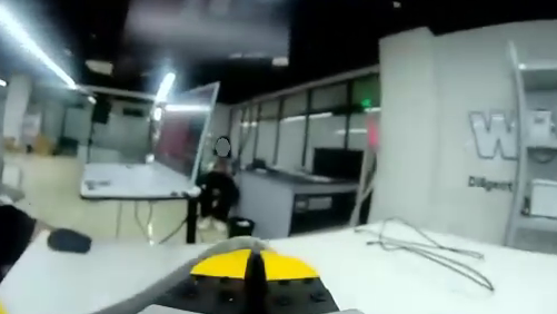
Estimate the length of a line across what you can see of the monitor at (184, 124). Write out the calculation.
Real span ~ 22.2 cm
Edges: (173, 170), (194, 89)
Span in pixels = sqrt((194 - 173)**2 + (170 - 89)**2) = 84 px
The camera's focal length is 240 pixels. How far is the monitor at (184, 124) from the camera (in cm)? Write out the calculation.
Distance = focal length * real span / span in pixels = 240 * 22.2 / 84 = 63.4 cm
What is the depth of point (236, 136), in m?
5.596
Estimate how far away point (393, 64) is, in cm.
226.3
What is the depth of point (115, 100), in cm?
430.8
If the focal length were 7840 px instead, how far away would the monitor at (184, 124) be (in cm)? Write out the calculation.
Distance = focal length * real span / span in pixels = 7840 * 22.2 / 84 = 2072.0 cm
